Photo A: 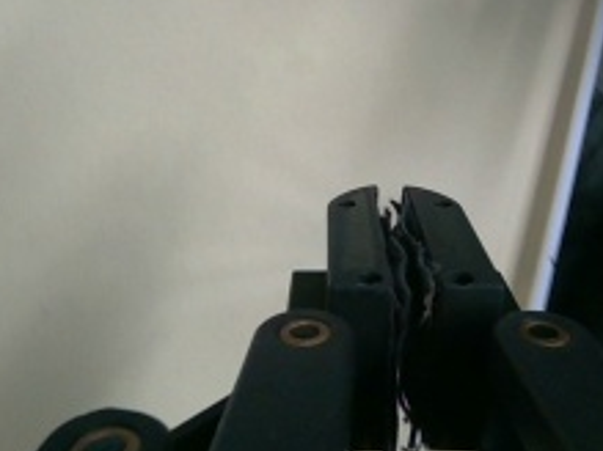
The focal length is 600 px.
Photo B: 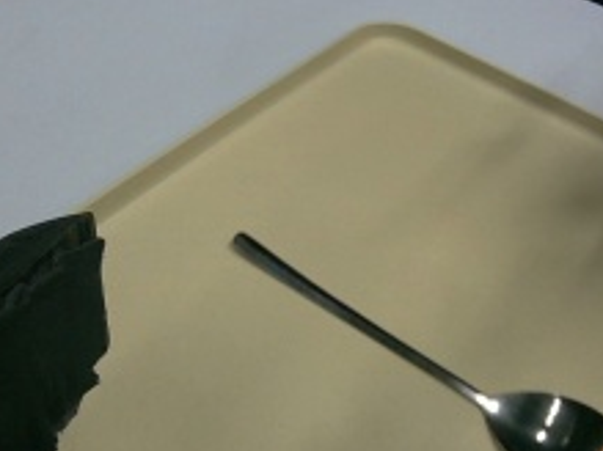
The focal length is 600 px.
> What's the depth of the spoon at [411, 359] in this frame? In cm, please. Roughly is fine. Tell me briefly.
26 cm.
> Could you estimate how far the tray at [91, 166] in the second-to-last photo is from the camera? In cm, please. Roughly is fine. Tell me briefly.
Looks like 21 cm.
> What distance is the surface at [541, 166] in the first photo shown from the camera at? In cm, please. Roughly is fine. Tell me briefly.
Maybe 28 cm.
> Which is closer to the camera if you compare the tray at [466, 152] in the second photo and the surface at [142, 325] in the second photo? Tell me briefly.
The surface at [142, 325] in the second photo is in front.
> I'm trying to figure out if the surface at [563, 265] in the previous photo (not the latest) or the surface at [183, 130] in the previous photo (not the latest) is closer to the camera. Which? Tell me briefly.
Should be the surface at [183, 130] in the previous photo (not the latest).
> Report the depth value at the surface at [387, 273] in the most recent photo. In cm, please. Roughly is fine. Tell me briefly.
I'd say 29 cm.
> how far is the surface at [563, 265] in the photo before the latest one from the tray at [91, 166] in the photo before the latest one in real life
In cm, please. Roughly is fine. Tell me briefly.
Somewhere around 21 cm.
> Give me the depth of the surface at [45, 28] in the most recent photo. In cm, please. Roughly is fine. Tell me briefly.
The camera is 39 cm from the surface at [45, 28] in the most recent photo.
